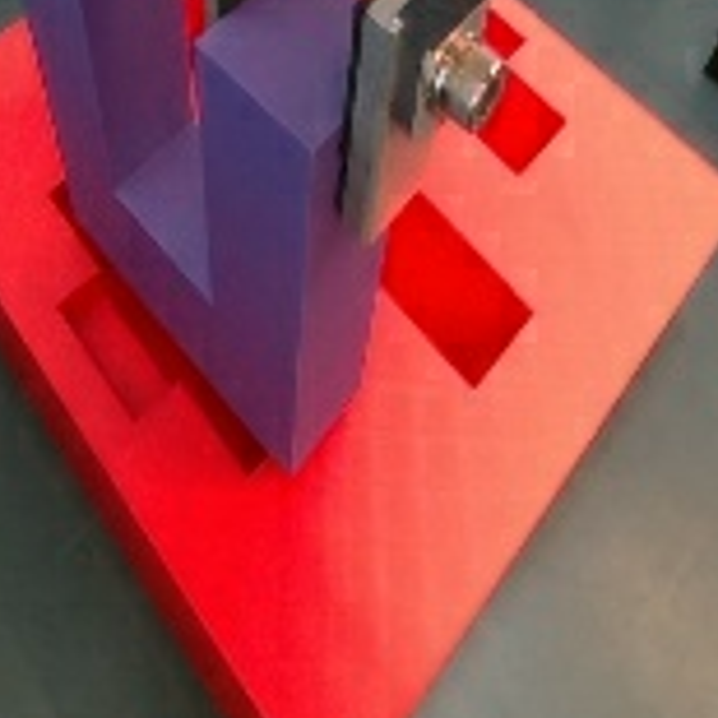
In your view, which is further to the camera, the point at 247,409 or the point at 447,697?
the point at 447,697

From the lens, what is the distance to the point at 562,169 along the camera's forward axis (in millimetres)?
280

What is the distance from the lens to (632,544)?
0.285 meters

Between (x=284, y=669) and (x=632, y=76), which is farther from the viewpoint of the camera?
(x=632, y=76)

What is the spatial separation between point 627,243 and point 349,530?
13.4cm

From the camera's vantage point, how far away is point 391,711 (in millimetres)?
193

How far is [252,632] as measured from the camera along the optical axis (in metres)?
0.193

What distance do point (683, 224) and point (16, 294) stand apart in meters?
0.235

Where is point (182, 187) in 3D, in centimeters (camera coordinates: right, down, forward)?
(-5.0, -3.7, 20.1)

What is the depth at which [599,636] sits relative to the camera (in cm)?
26.9

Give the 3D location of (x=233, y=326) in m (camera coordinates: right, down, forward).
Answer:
(-0.032, -0.006, 0.182)

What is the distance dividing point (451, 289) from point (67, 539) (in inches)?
6.06

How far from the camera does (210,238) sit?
0.543 ft

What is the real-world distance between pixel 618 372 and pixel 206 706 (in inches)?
6.08

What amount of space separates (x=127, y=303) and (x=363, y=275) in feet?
0.366

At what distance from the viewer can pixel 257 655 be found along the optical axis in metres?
0.191

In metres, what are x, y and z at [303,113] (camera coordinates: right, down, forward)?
(-0.010, -0.033, 0.126)

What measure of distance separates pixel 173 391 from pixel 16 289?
58mm

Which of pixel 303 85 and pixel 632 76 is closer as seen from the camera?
pixel 303 85

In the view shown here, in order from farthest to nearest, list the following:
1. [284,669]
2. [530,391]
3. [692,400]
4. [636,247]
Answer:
[692,400]
[636,247]
[530,391]
[284,669]

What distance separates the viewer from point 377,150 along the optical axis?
0.401ft

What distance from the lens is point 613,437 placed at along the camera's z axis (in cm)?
30.2

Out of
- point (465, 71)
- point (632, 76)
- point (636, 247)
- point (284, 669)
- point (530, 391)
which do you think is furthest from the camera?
point (632, 76)
